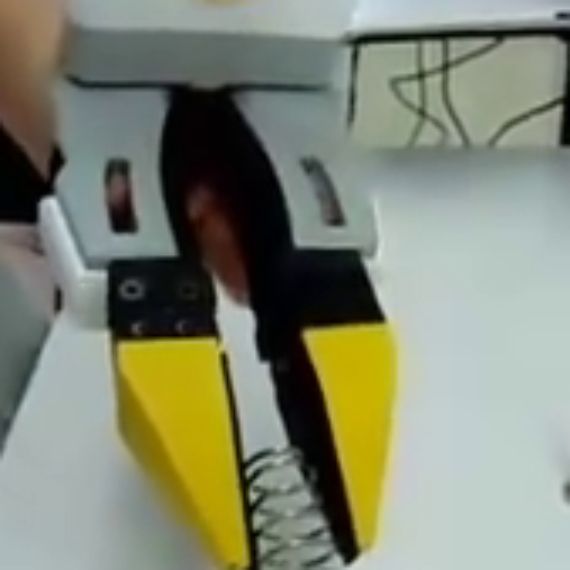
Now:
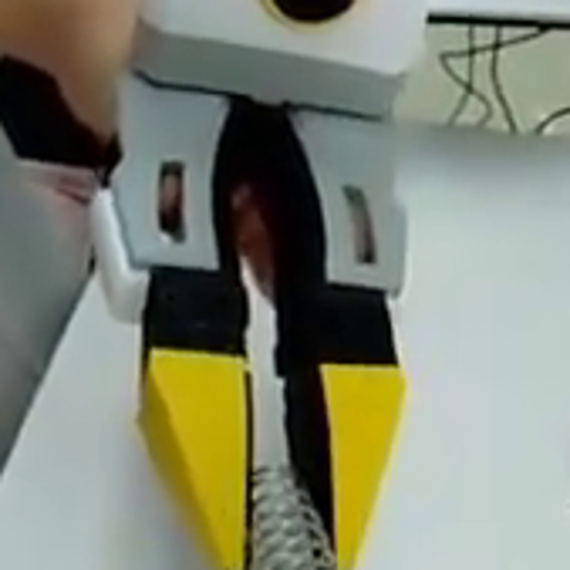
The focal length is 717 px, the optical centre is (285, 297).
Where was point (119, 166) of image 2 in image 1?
[63, 172]
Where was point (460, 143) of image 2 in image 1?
[418, 160]
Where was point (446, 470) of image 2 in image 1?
[429, 474]
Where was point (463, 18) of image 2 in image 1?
[408, 34]
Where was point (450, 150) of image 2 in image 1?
[409, 166]
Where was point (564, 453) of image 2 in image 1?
[547, 440]
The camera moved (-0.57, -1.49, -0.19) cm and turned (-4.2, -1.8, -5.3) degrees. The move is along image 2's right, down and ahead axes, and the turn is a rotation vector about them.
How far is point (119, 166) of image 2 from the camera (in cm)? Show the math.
In image 1: (63, 172)
Lens distortion: too large to triangulate
Depth by eye: about 17.6 cm
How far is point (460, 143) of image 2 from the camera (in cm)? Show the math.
In image 1: (418, 160)
Lens distortion: too large to triangulate
Depth by eye: about 60.1 cm
